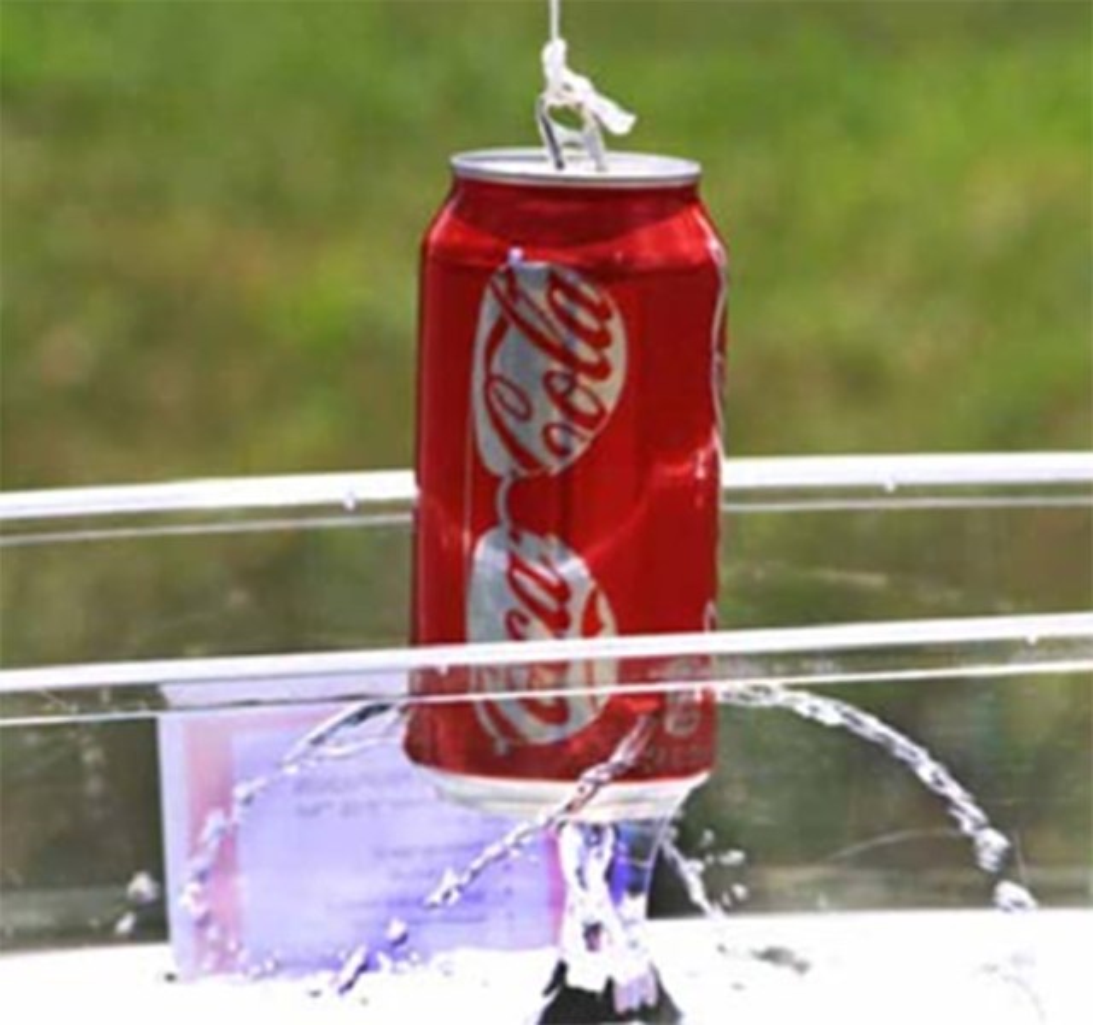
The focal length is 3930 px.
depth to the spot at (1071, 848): 89.7 centimetres
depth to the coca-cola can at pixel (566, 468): 76.4 centimetres
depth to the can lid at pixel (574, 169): 76.8 centimetres
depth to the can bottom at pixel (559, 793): 76.9 centimetres
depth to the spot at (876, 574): 99.0 centimetres
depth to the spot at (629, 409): 76.3 centimetres
